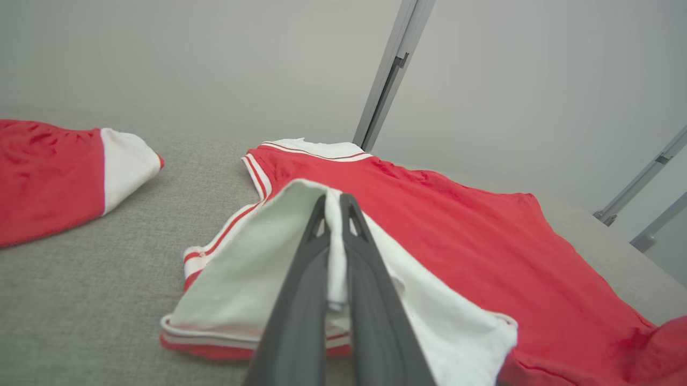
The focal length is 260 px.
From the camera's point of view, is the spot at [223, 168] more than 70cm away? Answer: nope
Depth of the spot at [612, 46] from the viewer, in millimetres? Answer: 647mm
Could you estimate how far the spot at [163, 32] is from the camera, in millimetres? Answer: 495mm
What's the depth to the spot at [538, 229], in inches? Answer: 14in
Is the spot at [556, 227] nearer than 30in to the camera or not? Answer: yep
